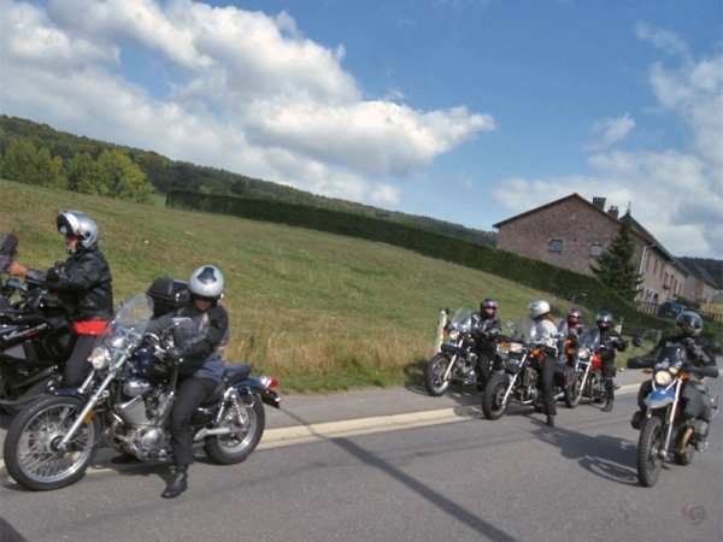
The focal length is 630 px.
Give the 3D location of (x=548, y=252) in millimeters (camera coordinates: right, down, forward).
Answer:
(17160, -1710, 57562)

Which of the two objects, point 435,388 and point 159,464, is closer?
point 159,464

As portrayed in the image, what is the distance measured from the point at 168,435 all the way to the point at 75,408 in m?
0.74

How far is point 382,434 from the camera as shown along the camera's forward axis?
7.20 meters

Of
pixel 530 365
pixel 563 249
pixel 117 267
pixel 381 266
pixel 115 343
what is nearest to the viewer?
pixel 115 343

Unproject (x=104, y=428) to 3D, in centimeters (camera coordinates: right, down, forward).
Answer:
(-198, 121, 483)

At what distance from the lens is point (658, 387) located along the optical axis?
6.75 metres

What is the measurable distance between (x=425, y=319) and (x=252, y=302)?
643cm

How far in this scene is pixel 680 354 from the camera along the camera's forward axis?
22.8ft

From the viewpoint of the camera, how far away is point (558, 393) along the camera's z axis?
33.4ft

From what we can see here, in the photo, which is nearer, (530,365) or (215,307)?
(215,307)

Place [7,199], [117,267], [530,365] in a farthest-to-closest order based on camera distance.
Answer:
1. [7,199]
2. [117,267]
3. [530,365]

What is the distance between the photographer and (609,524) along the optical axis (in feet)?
17.1

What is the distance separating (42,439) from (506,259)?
1760 inches

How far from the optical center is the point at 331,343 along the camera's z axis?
34.2ft

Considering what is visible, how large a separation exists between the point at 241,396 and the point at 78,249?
1934mm

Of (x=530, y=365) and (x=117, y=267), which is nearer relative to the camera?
(x=530, y=365)

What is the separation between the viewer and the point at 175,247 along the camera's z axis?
23.1 m

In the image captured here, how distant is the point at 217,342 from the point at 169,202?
185 ft

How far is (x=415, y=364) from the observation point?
1122 centimetres

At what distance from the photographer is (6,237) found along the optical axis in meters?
6.01

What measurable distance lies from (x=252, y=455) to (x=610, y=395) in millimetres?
7603

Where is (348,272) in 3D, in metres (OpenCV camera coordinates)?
(-0.60, 0.09, 29.88)
